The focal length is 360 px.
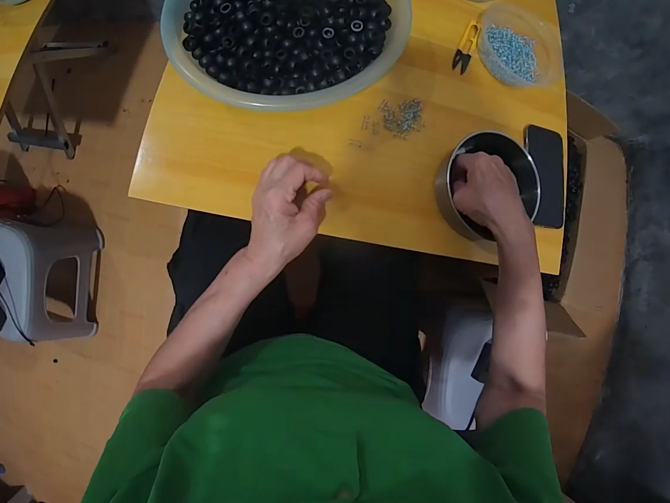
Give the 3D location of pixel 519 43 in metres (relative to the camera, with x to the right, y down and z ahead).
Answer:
(0.282, -0.316, 0.433)

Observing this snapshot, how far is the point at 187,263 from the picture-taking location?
0.533 m

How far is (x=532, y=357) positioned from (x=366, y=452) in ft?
0.702

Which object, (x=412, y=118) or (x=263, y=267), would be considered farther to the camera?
(x=412, y=118)

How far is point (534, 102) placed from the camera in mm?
445

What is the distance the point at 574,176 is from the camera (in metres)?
0.779

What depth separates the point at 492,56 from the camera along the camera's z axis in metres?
0.427

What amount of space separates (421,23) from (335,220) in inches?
12.28

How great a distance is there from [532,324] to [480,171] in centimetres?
17.2

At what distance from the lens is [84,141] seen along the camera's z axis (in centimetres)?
84.2

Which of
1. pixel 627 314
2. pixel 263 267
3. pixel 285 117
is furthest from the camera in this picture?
pixel 627 314

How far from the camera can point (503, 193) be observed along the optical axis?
1.109 ft

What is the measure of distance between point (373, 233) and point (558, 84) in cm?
39.8

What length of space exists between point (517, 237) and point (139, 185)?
42.9 centimetres

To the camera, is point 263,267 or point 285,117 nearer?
point 263,267

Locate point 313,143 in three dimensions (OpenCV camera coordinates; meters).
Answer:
(-0.026, -0.128, 0.413)

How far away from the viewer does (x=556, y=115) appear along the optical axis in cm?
45.3

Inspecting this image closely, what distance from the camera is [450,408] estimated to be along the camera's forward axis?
64.0 cm

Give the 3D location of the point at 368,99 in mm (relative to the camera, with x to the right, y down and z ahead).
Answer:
(40, -187, 418)

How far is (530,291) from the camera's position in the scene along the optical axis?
0.329 m

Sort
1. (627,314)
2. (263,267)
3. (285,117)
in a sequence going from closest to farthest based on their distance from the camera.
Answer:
(263,267) < (285,117) < (627,314)

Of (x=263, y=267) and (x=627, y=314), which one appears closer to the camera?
(x=263, y=267)

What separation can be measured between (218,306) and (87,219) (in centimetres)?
73.1
